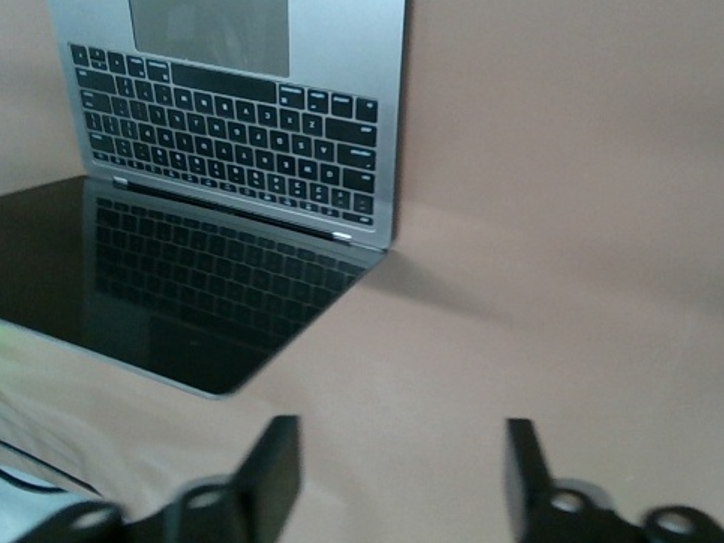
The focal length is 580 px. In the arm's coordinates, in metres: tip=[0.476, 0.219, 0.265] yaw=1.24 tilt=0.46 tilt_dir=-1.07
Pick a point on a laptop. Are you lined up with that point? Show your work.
Laptop: pixel (234, 63)
Going straight down, the gripper lands at: (547, 159)
Offset right in the picture ≈ -0.233 m
Offset up in the picture ≈ 0.055 m
Picture right, in the arm's axes = (cos(yaw), sin(yaw)) = (cos(1.24), sin(1.24)) = (0.325, 0.946)
Picture up, in the arm's axes = (-sin(yaw), cos(yaw)) = (-0.946, 0.325)
Move = offset right × picture right + offset up × picture up = -0.233 × (0.325, 0.946) + 0.055 × (-0.946, 0.325) = (-0.128, -0.203) m
Goal = tip + move = (0.476, 0.219) + (-0.128, -0.203) = (0.348, 0.016) m
Distance to move = √((-0.128)² + (-0.203)²) = 0.240 m
Lined up (within 0.02 m)? 0.240 ≥ 0.02, so no
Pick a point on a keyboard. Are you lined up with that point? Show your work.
Keyboard: pixel (287, 146)
Going straight down, the gripper lands at: (547, 159)
Offset right in the picture ≈ -0.198 m
Offset up in the picture ≈ -0.006 m, after correcting for the viewing angle (in raw pixels, the point is above the landing spot)
Picture right, in the arm's axes = (cos(yaw), sin(yaw)) = (cos(1.24), sin(1.24)) = (0.325, 0.946)
Picture up, in the arm's axes = (-sin(yaw), cos(yaw)) = (-0.946, 0.325)
Move = offset right × picture right + offset up × picture up = -0.198 × (0.325, 0.946) + (-0.006) × (-0.946, 0.325) = (-0.059, -0.189) m
Goal = tip + move = (0.476, 0.219) + (-0.059, -0.189) = (0.417, 0.030) m
Distance to move = √((-0.059)² + (-0.189)²) = 0.198 m
Lined up (within 0.02 m)? 0.198 ≥ 0.02, so no
